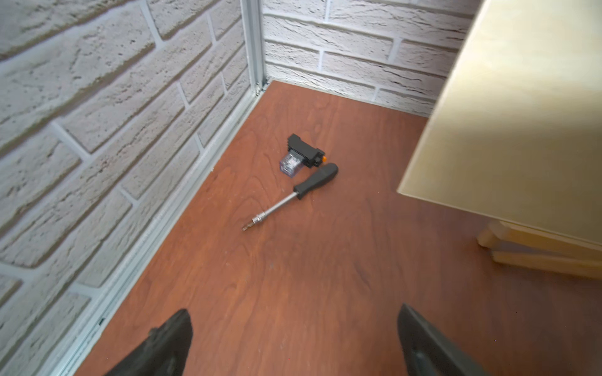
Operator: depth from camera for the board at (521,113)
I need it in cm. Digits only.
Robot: 20.9
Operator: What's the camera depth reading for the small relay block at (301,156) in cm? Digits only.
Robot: 37.6
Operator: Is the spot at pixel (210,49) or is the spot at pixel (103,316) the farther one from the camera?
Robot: spot at pixel (210,49)
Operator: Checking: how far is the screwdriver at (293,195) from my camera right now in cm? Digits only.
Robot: 34.1
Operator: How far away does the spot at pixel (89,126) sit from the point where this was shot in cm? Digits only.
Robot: 22.8
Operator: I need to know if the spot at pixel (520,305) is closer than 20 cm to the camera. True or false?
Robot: False.
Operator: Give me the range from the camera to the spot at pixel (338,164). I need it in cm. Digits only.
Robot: 39.0
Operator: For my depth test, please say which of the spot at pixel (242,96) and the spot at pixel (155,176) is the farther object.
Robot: spot at pixel (242,96)
